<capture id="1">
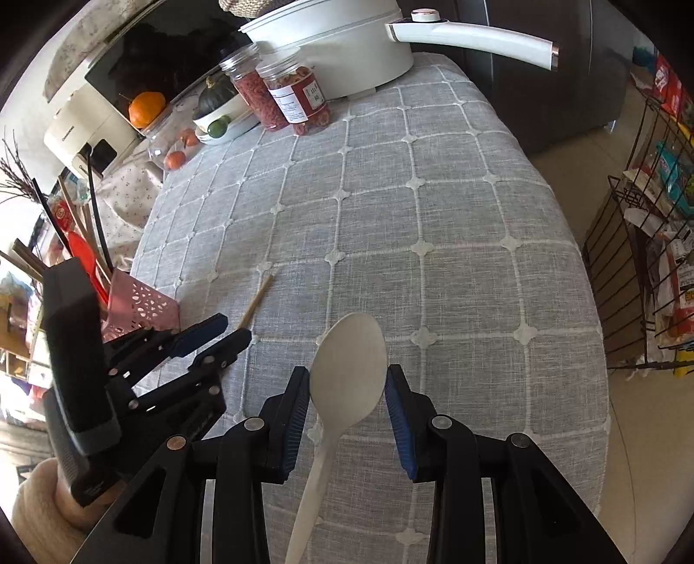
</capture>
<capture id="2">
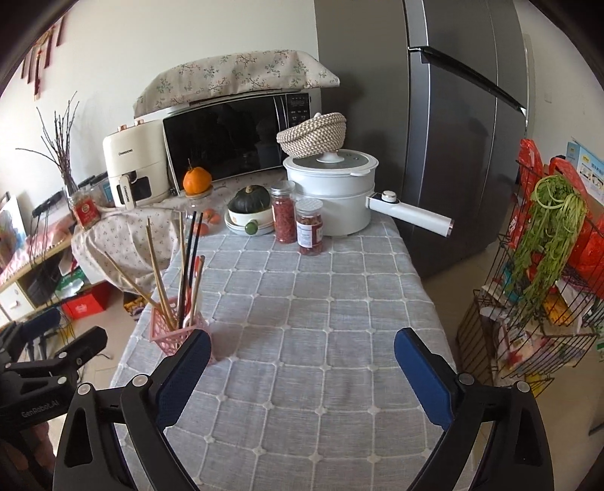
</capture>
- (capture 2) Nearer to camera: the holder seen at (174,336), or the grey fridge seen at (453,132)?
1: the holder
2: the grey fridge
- 1
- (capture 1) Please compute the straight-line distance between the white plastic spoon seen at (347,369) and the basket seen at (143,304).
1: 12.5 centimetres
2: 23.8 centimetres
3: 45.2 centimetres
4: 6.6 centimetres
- 2
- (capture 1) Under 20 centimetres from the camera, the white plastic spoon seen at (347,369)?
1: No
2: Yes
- 2
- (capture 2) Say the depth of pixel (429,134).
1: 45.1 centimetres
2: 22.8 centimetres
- 1
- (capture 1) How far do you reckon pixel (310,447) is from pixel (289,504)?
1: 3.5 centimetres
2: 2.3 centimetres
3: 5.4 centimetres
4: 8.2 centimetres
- 3
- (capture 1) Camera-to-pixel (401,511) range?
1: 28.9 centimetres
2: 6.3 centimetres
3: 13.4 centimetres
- 3
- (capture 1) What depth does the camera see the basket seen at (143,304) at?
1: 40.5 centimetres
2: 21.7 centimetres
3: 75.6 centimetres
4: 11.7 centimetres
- 2
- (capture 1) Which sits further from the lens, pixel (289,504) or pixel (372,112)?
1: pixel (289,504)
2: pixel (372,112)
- 2
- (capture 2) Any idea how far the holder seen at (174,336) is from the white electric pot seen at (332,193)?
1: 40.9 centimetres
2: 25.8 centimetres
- 1
